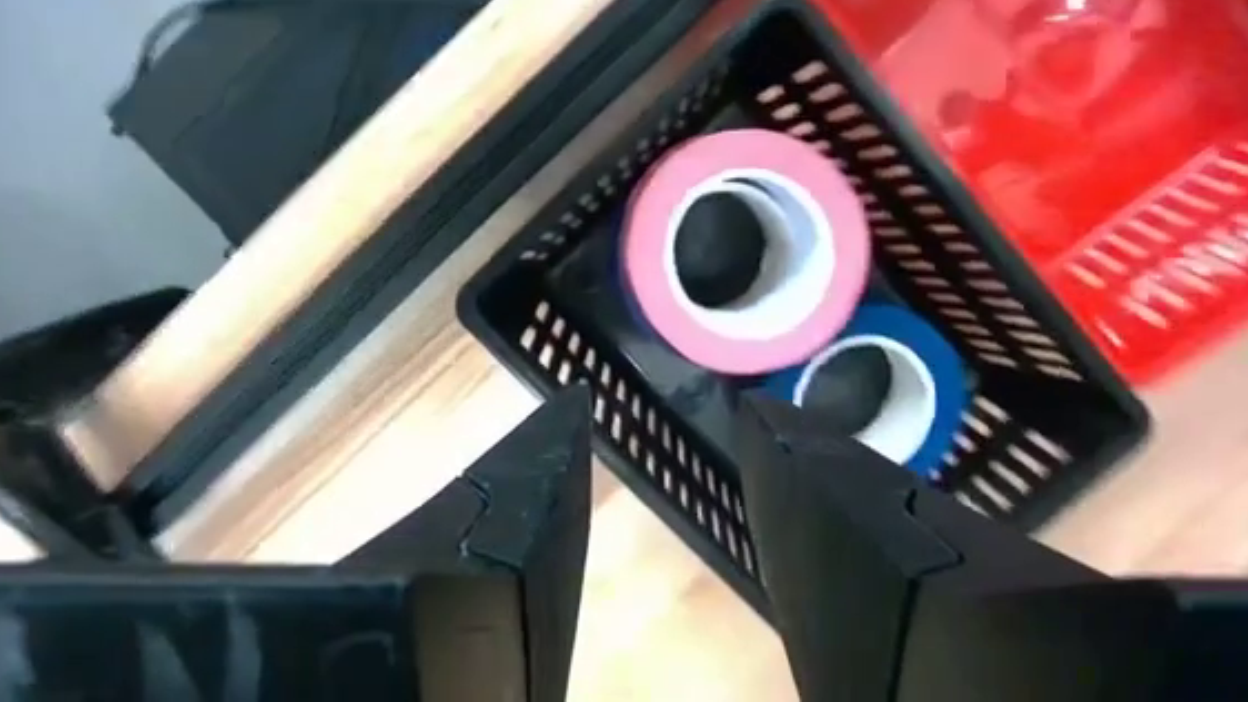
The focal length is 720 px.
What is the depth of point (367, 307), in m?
0.215
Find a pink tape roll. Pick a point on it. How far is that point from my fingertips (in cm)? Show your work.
Where the fingertips would meet: at (669, 434), depth ≈ 11.0 cm
Pink tape roll: at (753, 336), depth ≈ 18.4 cm
Forward = object depth − fingertip depth = 18.4 − 11.0 = 7.4 cm
Right of the fingertips ≈ 2.9 cm
Down from the fingertips ≈ -1.2 cm
Straight-line distance = √(forward² + right² + down²) = √(7.4² + 2.9² + (-1.2)²) = 8.0 cm
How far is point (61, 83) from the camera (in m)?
0.999
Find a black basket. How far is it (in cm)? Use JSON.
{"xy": [1053, 420], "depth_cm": 20.9}
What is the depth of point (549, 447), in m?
0.083
